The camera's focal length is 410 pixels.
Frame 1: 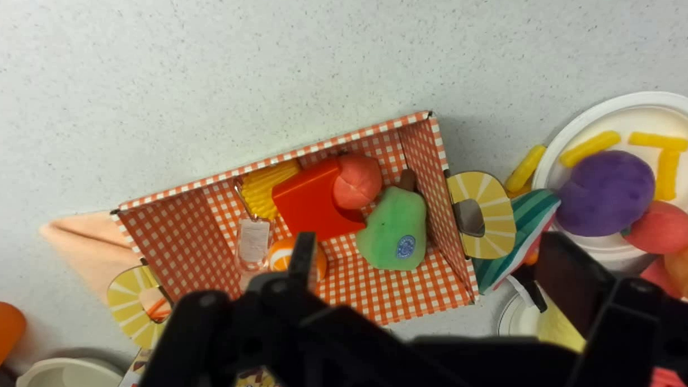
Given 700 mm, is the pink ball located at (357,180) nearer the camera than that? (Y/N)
Y
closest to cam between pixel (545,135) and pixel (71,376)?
Pixel (545,135) sits closer.
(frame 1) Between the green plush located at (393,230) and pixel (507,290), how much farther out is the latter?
89 mm more distance.
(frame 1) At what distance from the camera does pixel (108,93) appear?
I'd say 393 mm.
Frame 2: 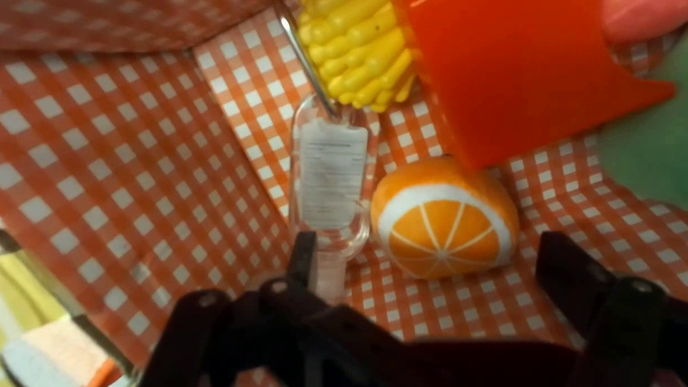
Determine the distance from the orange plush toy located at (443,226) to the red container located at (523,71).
Just about 63 mm.
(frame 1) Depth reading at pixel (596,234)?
Around 380 mm.
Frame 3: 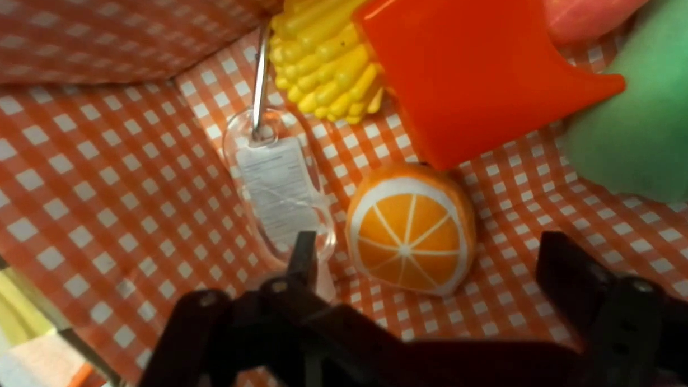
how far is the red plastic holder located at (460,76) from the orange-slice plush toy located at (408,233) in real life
Estimated: 65 mm.
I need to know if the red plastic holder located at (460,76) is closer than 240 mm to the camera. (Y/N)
Y
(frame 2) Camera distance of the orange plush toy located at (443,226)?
It's about 161 mm away.
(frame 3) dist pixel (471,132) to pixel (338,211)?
It's about 82 mm.
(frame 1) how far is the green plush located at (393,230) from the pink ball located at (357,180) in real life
Just about 59 mm.
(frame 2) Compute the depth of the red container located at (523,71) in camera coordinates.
128 mm from the camera.
